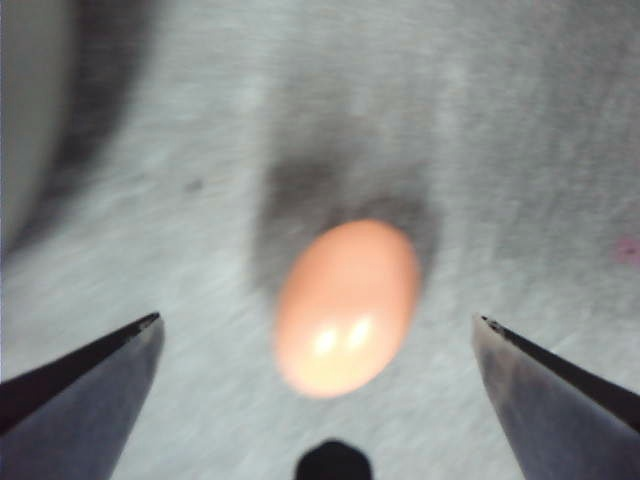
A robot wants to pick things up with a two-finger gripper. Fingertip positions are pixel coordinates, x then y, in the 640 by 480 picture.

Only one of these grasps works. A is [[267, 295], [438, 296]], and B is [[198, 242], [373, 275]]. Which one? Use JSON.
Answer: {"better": "A", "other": "finger_hits_object"}

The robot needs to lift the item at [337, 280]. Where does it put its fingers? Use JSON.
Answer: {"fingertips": [[261, 284], [445, 310]]}

